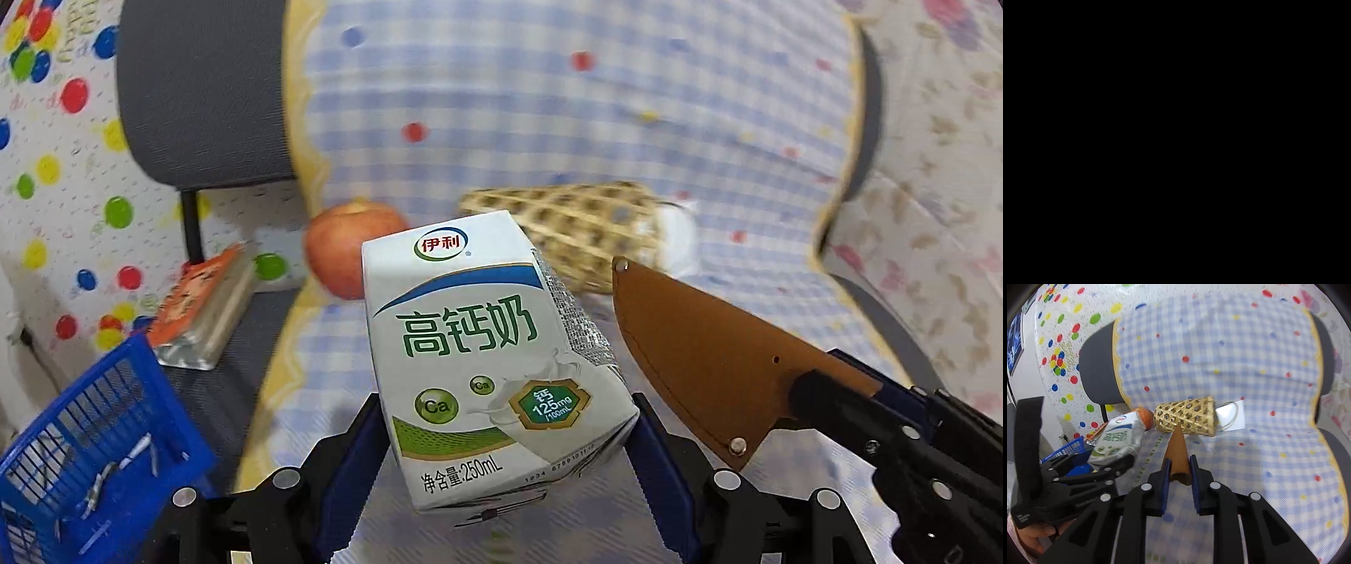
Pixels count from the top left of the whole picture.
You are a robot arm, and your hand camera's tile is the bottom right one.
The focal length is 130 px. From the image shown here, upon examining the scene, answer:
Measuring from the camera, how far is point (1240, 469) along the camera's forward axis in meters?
0.202

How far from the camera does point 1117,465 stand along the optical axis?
0.443 ft

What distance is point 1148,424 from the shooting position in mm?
358

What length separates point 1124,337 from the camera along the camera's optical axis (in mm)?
276

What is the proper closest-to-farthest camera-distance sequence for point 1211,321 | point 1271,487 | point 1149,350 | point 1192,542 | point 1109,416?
1. point 1192,542
2. point 1271,487
3. point 1211,321
4. point 1149,350
5. point 1109,416

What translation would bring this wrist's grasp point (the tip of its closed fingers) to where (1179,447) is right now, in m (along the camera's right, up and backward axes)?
(0.000, 0.018, -0.010)

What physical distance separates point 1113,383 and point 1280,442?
1.529 feet

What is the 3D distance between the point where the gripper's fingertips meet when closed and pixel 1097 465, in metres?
0.123

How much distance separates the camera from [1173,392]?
12.49 inches

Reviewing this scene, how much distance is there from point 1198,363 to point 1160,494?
272 mm

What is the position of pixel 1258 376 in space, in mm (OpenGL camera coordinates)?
(182, 122, -245)

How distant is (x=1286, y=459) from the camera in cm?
19.2

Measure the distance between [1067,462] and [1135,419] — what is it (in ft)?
0.435

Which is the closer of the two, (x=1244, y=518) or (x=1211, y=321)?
(x=1244, y=518)

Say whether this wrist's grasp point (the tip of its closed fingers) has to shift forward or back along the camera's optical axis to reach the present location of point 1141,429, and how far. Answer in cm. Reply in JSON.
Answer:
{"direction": "forward", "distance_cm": 7.9}

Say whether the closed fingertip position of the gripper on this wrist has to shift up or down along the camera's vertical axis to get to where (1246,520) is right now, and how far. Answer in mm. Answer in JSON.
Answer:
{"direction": "down", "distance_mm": 17}

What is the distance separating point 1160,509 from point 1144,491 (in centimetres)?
1.5

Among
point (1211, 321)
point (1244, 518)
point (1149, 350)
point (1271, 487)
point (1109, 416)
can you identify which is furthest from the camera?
point (1109, 416)

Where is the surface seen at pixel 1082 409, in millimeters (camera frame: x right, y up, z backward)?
(-486, 101, -541)

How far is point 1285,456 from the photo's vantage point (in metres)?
0.197

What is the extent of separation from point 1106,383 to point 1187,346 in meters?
0.269

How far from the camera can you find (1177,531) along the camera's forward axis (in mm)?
136

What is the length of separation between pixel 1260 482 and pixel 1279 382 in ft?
0.770

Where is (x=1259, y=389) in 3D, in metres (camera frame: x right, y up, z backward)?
(0.193, 0.096, -0.266)

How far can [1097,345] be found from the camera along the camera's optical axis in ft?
0.998

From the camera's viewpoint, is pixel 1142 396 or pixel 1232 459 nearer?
pixel 1232 459

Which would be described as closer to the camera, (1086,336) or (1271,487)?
(1271,487)
